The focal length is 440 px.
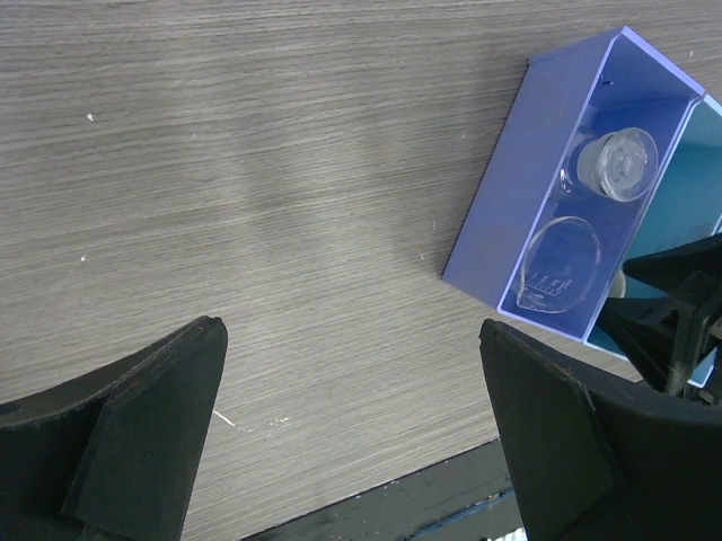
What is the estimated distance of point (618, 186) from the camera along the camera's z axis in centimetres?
22.2

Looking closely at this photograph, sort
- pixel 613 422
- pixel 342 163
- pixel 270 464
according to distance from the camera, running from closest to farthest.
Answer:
pixel 613 422, pixel 342 163, pixel 270 464

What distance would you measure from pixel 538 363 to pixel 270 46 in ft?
0.73

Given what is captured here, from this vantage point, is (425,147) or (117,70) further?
(425,147)

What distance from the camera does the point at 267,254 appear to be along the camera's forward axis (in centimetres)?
27.0

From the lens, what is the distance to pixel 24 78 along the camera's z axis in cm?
20.8

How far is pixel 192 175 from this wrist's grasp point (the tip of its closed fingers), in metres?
0.15

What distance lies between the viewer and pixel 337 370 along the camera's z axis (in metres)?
0.31

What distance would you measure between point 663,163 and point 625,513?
0.26 m

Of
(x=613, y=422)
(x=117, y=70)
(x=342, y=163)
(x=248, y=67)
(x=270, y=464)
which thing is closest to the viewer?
(x=613, y=422)

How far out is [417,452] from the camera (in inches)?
13.75

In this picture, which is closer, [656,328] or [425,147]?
[656,328]

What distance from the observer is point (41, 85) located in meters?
0.21

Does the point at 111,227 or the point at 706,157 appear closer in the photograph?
the point at 111,227

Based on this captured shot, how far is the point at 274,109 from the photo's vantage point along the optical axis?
251mm

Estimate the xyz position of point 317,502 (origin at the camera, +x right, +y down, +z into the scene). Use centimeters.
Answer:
(-3.3, 17.0, 32.7)

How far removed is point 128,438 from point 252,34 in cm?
22.2

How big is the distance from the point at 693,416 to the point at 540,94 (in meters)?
0.25

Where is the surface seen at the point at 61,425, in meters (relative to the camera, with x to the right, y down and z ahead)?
(-0.046, 0.023, 0.066)

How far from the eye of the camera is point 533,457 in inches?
4.20

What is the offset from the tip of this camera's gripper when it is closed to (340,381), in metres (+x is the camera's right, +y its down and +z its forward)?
(-0.012, 0.058, 0.160)

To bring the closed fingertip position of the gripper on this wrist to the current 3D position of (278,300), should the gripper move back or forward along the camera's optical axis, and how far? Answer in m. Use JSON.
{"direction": "forward", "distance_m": 0.130}

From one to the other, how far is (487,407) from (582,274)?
5.79 inches

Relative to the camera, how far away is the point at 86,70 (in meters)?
0.21

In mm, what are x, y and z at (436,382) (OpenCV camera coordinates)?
(57, 84, 339)

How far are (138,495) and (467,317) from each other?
0.28m

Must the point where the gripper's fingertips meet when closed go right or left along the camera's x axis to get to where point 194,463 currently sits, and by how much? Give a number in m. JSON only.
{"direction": "left", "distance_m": 0.043}
